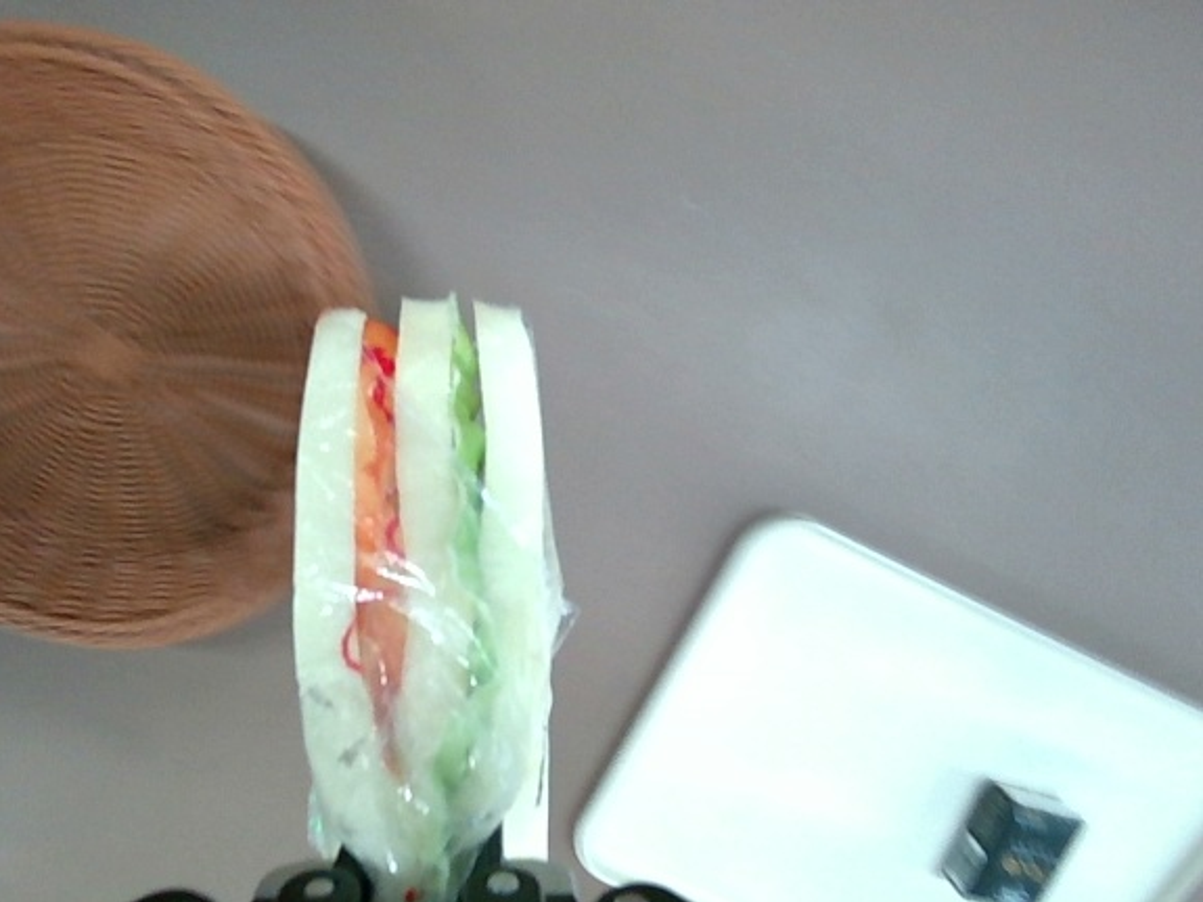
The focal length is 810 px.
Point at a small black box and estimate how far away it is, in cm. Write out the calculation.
Position in the image: (1019, 831)
Endpoints: (983, 900), (1038, 794)
Span in the image = √((1038 - 983)² + (900 - 794)²) = 119 px
Real span ≈ 7.5 cm
Depth = focal length · real span / span in the image = 810 · 7.5 / 119 = 51.1 cm
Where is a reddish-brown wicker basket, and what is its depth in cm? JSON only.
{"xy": [103, 256], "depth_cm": 42.1}
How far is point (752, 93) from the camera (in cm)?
41.4
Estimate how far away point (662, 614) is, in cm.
48.3
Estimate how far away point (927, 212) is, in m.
0.429
